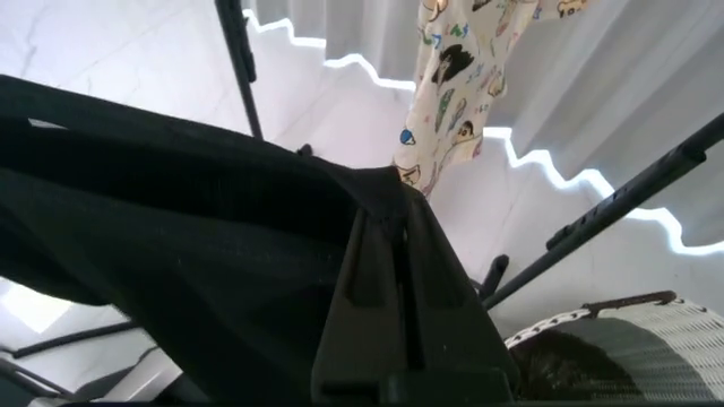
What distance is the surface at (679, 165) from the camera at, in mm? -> That's 409 mm.
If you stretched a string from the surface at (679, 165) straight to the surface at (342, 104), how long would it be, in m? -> Approximately 1.074 m.
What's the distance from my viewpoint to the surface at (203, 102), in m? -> Its depth is about 1.303 m.
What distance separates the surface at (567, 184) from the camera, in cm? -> The depth is 121.3 cm.
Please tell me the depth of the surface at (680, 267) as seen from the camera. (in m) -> Its depth is about 1.110 m.
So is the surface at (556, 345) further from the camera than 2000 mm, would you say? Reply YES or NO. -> NO
